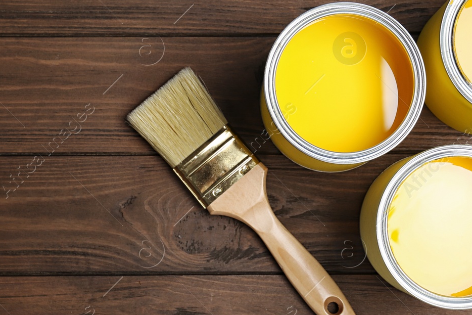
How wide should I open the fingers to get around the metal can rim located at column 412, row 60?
10.1 centimetres
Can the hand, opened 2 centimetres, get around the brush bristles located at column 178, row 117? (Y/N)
N
